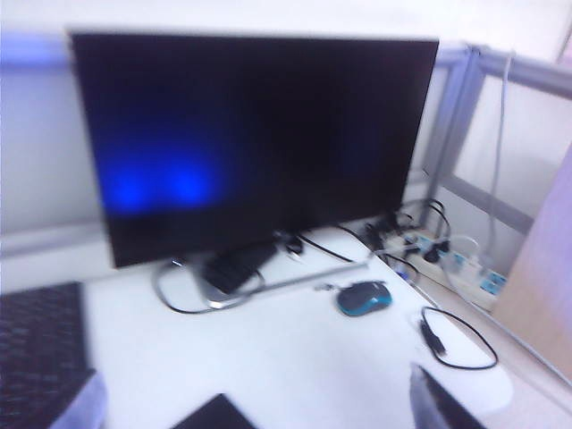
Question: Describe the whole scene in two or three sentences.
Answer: A large black monitor stands on a white desk, with a blue glow reflected on its dark screen. A keyboard is partly visible at the left, and a small dark and teal mouse lies to the right among several loose cables. Power sockets with plugs and wires run along the right side of the desk.

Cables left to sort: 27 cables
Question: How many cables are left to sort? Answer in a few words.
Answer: 27 cables

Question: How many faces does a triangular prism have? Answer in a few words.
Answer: Five faces

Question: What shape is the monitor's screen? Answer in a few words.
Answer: A wide rectangle

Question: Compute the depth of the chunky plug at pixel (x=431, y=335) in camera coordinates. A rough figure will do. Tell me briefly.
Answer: Depth: 26 inches.

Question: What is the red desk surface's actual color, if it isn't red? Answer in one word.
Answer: White

